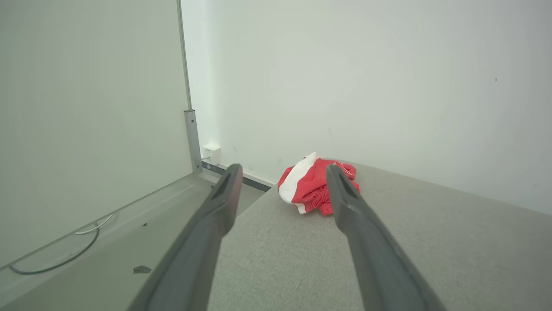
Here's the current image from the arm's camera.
What's the distance from my viewpoint to the spot at pixel (118, 298) (centimeters)?
Answer:
55.1
From the camera, how far is the spot at pixel (352, 90) (centimeters)?
Answer:
66.7
Give an estimate of the distance between the spot at pixel (121, 130) and the spot at pixel (201, 98). (Unit: centimeters)
Answer:
37.8
Please tell me the depth of the spot at pixel (175, 123) as seen from the camera. (Unit: centimeters)
Answer:
86.6
Which is closest to the camera between the spot at pixel (201, 98) and the spot at pixel (121, 130)?
Answer:
spot at pixel (121, 130)
Please compare the spot at pixel (69, 277) and the spot at pixel (499, 13) and say which is nearer to the camera.
Answer:
spot at pixel (499, 13)
